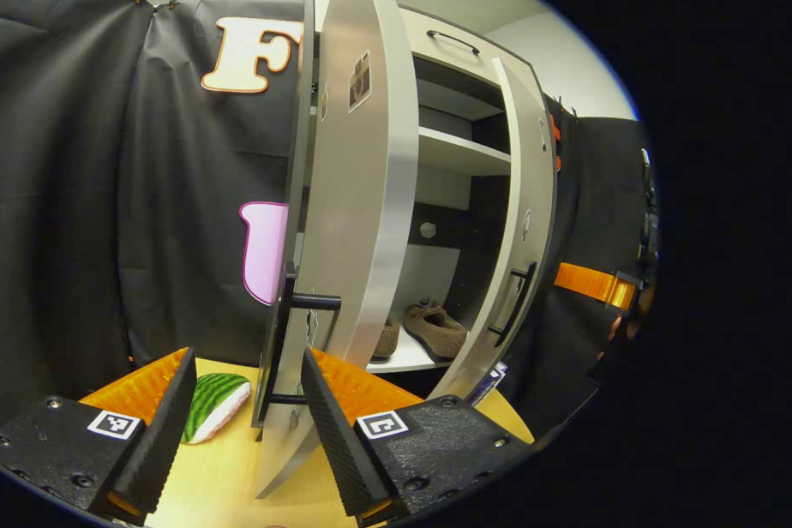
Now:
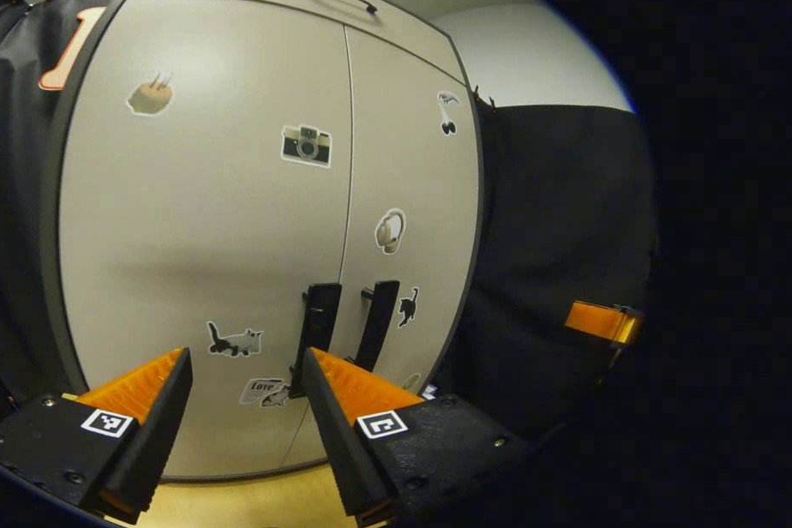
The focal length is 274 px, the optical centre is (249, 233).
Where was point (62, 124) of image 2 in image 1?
[320, 138]
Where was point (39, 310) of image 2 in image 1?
[196, 284]
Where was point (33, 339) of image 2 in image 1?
[180, 310]
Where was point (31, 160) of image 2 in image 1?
[204, 153]
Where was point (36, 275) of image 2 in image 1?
[201, 253]
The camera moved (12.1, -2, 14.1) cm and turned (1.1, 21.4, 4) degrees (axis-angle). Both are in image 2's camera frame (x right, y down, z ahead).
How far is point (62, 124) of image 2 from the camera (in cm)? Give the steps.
In image 1: (320, 138)
Lens distortion: too large to triangulate
Estimated depth ≈ 18.0 cm
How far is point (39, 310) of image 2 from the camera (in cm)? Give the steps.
In image 1: (196, 284)
Lens distortion: too large to triangulate
Estimated depth ≈ 53.0 cm
